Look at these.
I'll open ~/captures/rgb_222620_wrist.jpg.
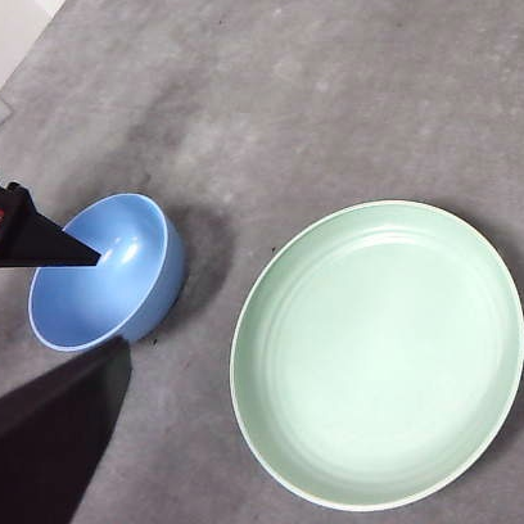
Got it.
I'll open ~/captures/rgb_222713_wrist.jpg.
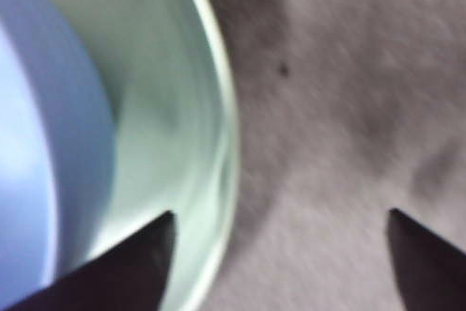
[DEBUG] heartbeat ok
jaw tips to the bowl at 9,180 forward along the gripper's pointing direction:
4 centimetres
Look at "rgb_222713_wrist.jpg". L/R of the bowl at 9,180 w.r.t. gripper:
Left
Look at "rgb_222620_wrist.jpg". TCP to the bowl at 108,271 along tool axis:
35 centimetres
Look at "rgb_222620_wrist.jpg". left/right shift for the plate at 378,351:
Right by 2 centimetres
